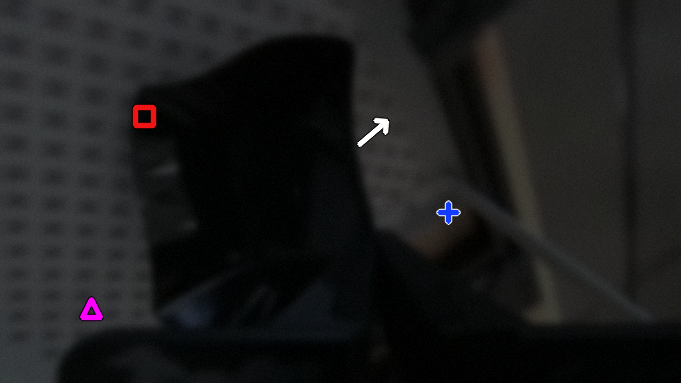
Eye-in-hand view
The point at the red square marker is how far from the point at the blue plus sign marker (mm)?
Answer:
Approx. 156 mm.
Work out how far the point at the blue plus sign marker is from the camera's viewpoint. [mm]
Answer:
Approx. 212 mm.
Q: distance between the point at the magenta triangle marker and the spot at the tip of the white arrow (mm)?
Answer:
Approx. 157 mm.
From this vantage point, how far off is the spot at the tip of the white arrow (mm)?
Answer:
Approx. 178 mm.
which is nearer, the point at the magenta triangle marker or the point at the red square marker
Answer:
The point at the red square marker.
